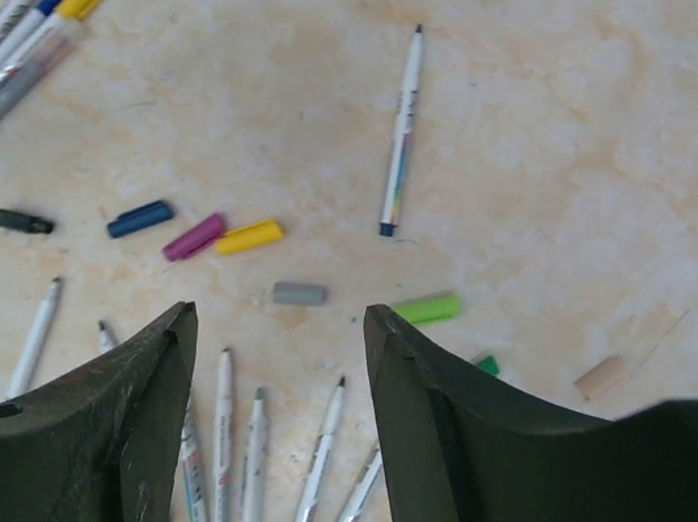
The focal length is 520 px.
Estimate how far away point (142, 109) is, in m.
0.33
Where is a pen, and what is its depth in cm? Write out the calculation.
Location: (402, 143)
Endpoints: (387, 236), (419, 25)
Size in the image = sqrt((419 - 387)^2 + (236 - 25)^2) = 213 px
True size: about 13.5 cm
Depth = focal length * true size / size in the image = 520 * 13.5 / 213 = 33.0 cm
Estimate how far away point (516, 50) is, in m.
0.32
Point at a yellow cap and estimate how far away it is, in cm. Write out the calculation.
Location: (262, 232)
Endpoints: (215, 247), (280, 227)
Size in the image = sqrt((280 - 215)^2 + (247 - 227)^2) = 68 px
True size: about 4.2 cm
Depth = focal length * true size / size in the image = 520 * 4.2 / 68 = 32.1 cm
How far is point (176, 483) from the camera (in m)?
0.32
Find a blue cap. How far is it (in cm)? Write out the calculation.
Location: (155, 212)
Endpoints: (108, 229), (169, 208)
Size in the image = sqrt((169 - 108)^2 + (229 - 208)^2) = 65 px
True size: about 4.1 cm
Depth = focal length * true size / size in the image = 520 * 4.1 / 65 = 32.8 cm
